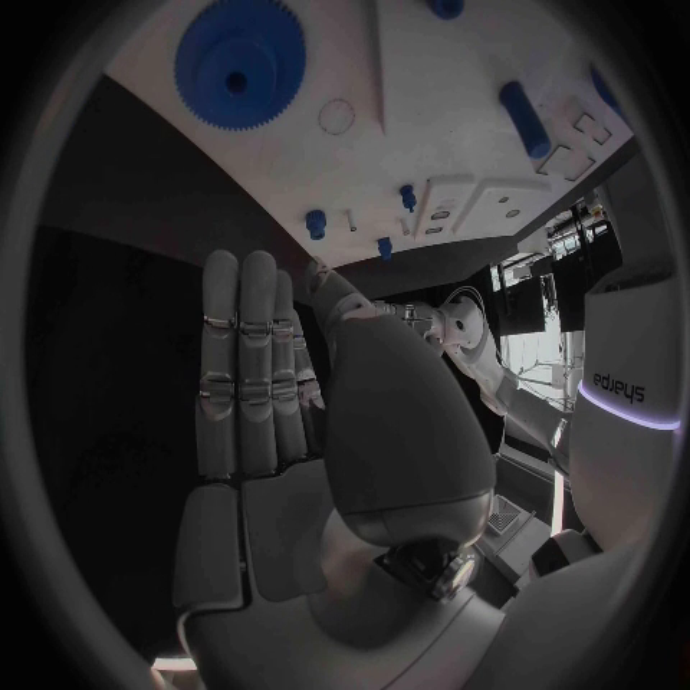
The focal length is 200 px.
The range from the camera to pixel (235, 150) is 9.2 centimetres.
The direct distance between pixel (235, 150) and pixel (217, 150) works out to 1.2 centimetres.
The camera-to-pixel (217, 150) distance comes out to 8.7 centimetres.
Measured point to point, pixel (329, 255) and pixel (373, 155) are 17.1 centimetres apart.
